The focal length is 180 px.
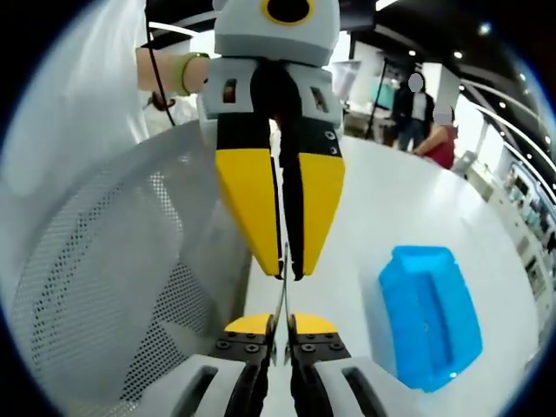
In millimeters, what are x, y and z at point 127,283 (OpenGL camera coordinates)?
(-122, -49, -103)

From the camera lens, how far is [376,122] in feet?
5.55

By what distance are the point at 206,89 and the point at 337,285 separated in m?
0.22

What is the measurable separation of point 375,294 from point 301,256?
0.599ft

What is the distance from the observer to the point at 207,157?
19.8 cm

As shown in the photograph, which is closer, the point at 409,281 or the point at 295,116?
the point at 295,116

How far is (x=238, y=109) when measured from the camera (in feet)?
0.24

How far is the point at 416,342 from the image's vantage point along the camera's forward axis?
0.355 feet

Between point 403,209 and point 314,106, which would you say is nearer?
point 314,106

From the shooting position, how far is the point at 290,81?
0.282 feet

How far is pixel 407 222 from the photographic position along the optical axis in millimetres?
299

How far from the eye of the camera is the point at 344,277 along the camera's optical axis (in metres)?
0.21

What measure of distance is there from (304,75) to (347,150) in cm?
49.9

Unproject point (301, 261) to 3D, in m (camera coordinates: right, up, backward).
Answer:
(0.008, -0.015, -0.068)

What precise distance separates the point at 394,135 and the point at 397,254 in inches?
91.92

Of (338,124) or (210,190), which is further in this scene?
(210,190)

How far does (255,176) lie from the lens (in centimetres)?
6.4
